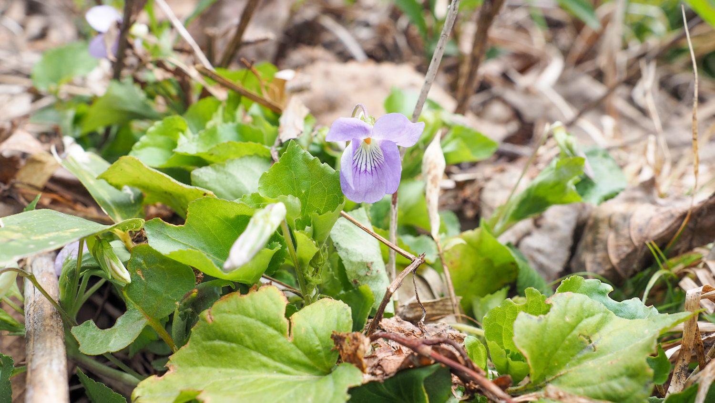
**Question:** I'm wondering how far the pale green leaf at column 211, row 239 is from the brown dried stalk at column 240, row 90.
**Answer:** ~2.5 in

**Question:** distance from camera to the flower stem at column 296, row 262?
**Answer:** It's about 5.5 in away.

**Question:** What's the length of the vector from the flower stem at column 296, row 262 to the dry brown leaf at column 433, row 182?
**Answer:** Roughly 1.8 in in a straight line.

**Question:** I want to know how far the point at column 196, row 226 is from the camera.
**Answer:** Around 5.5 in.

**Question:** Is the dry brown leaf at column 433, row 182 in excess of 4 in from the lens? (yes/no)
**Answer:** Yes.

